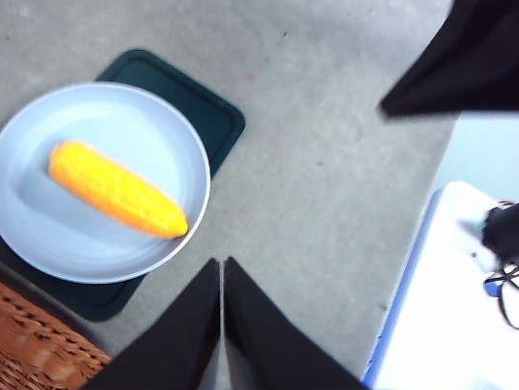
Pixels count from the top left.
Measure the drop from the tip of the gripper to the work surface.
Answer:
306 millimeters
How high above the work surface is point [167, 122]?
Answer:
20 millimeters
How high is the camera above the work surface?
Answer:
427 millimeters
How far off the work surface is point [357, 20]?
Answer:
0 millimeters
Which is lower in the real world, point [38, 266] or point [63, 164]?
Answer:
Point [38, 266]
